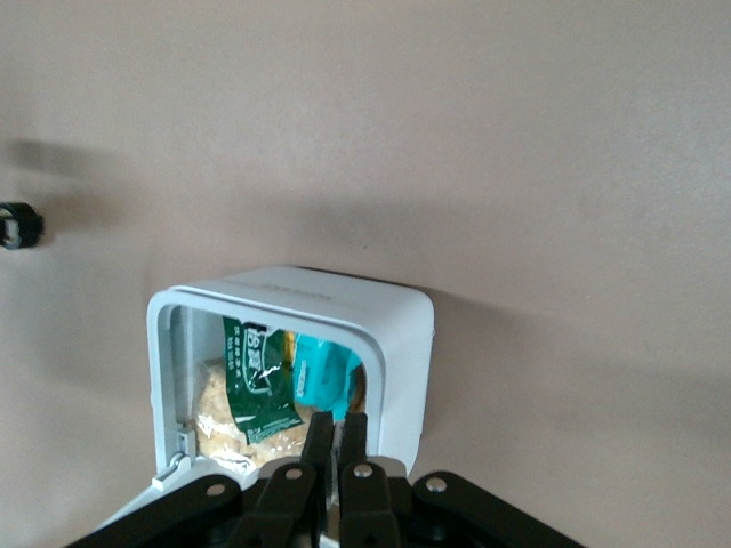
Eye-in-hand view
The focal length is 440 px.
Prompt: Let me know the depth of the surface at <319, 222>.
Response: 0.346 metres

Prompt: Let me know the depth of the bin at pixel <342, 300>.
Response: 0.260 metres

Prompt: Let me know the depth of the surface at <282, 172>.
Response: 0.352 metres

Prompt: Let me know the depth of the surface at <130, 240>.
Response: 0.433 metres

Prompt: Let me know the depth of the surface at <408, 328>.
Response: 0.250 metres

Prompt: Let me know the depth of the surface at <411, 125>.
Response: 0.305 metres

